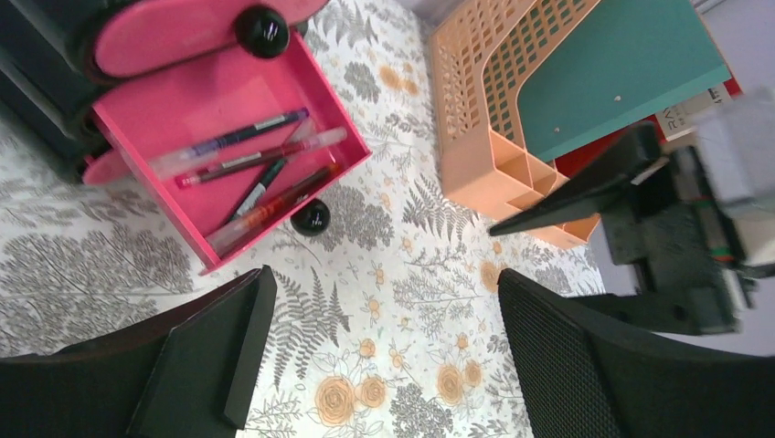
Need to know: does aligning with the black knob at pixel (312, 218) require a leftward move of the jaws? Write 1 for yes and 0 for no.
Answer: 1
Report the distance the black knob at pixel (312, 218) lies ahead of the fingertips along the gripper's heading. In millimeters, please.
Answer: 108 mm.
